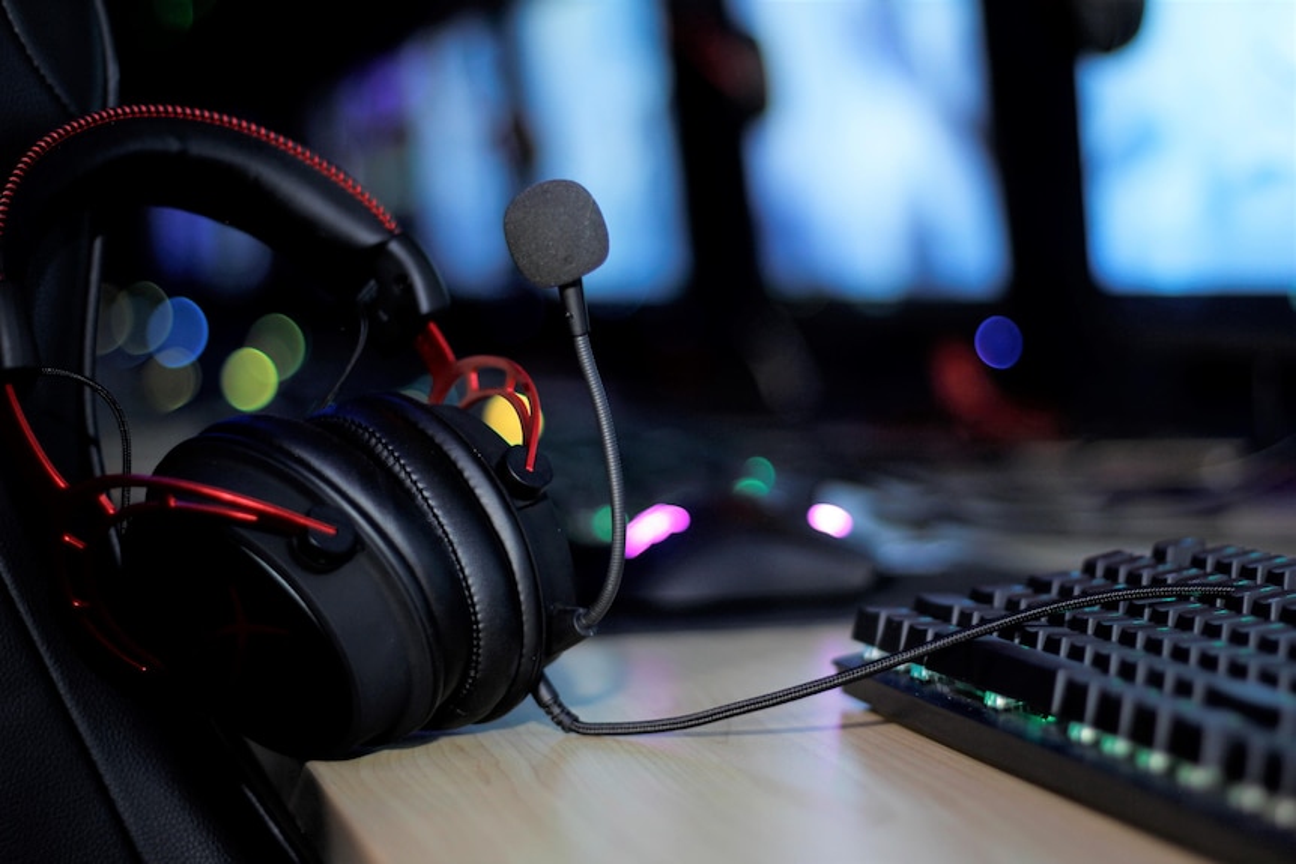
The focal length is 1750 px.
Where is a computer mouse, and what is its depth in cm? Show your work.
Location: (740, 559)
Endpoints: (629, 556), (872, 568)
Span in the image = sqrt((872 - 629)**2 + (568 - 556)**2) = 243 px
Physical span ~ 10.7 cm
Depth = focal length * physical span / span in the image = 1750 * 10.7 / 243 = 77.1 cm
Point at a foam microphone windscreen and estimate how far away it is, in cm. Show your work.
Location: (555, 233)
Endpoints: (537, 184), (573, 281)
Span in the image = sqrt((573 - 537)**2 + (281 - 184)**2) = 103 px
Physical span ~ 3.3 cm
Depth = focal length * physical span / span in the image = 1750 * 3.3 / 103 = 56.1 cm
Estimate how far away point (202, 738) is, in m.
0.575
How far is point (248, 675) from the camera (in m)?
0.528
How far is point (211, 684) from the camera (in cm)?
53.4
